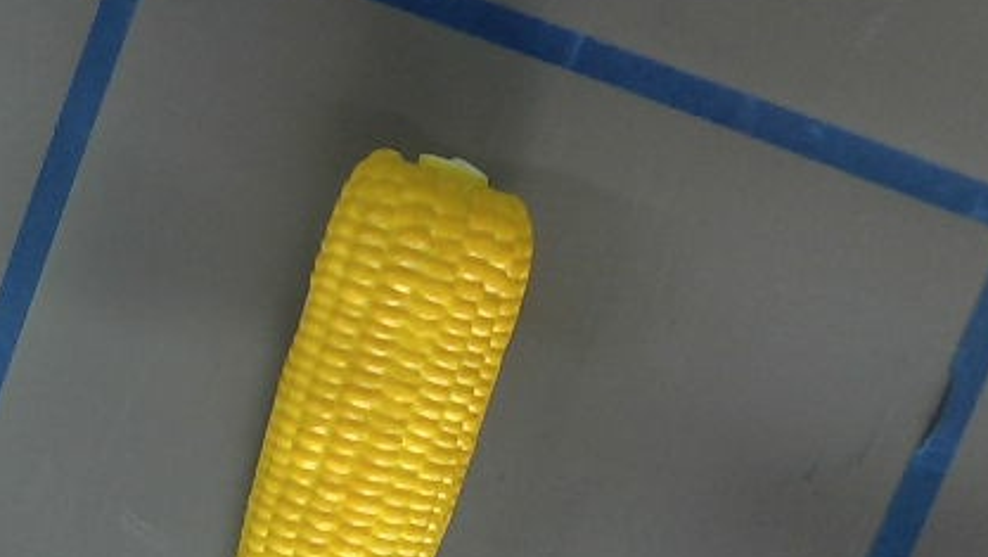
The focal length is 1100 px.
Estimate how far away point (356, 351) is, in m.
0.246
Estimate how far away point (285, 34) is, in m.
0.285
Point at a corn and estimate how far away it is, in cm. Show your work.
Location: (415, 295)
Opposite edges: (255, 487), (436, 544)
Apparent size = sqrt((436 - 255)^2 + (544 - 487)^2) = 190 px
Actual size ≈ 4.5 cm
Distance from the camera = focal length * actual size / apparent size = 1100 * 4.5 / 190 = 26.1 cm
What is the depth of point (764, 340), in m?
0.279
